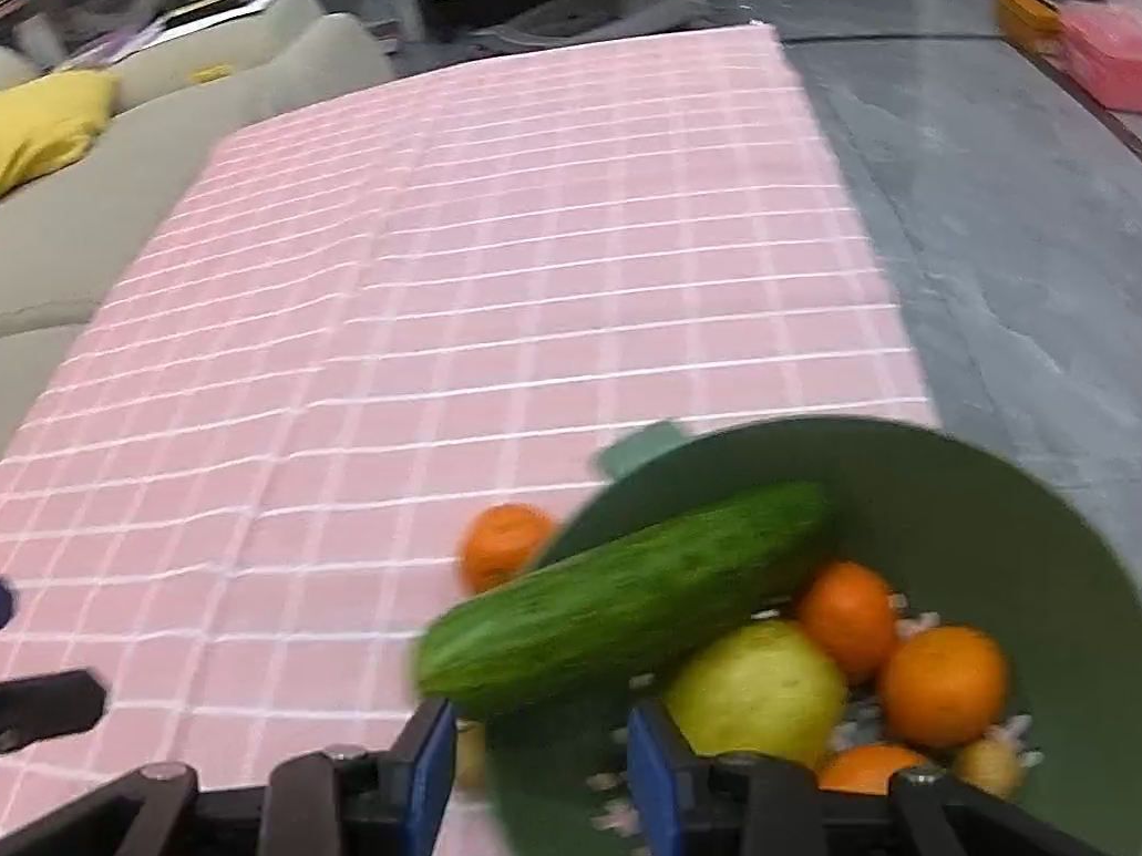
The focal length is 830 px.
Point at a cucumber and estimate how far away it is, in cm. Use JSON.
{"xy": [624, 602], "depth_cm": 21.7}
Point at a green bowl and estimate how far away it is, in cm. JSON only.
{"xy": [1100, 575], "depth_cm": 20.9}
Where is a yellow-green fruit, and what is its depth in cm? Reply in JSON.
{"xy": [762, 691], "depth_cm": 23.1}
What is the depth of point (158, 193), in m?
0.846
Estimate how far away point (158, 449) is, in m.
0.484
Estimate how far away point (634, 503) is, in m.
0.270
